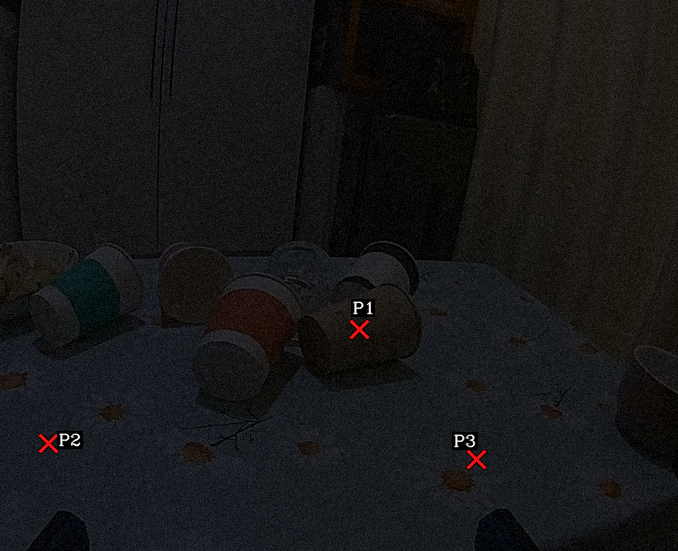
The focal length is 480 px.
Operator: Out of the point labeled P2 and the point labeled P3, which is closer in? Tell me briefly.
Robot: The point labeled P2.
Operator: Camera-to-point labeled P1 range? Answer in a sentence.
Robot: The point labeled P1 sits about 386 millimeters away.
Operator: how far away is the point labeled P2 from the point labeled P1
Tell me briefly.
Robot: approx 249 millimeters
